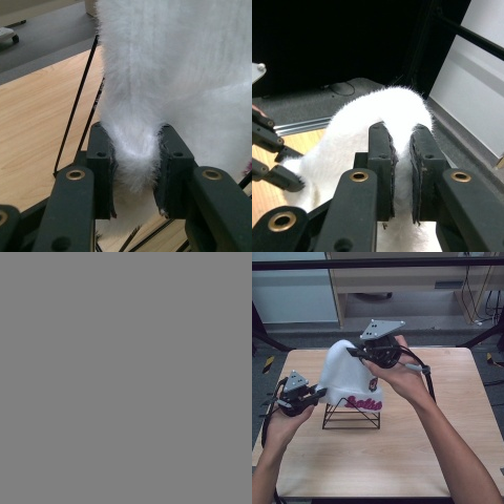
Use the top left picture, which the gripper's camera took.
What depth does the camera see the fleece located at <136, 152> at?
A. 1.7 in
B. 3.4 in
B.
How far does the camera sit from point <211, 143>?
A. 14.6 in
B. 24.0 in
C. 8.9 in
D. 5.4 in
D.
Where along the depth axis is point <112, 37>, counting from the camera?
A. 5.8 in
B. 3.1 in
B.
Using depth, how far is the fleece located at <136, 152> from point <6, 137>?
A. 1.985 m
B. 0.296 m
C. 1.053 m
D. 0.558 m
B.
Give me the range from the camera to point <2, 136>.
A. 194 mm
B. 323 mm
B.
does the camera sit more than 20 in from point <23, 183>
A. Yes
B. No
B.
